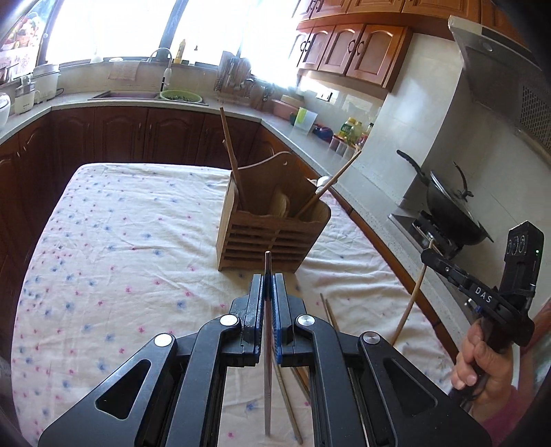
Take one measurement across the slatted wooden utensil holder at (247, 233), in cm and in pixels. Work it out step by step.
Actual size ~ 17.9 cm
Edge pixels: (272, 268), (274, 155)
Size in the image = sqrt((274 - 272)**2 + (268 - 155)**2) = 113 px
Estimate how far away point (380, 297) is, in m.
0.391
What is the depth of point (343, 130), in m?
1.247
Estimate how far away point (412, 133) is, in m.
0.689
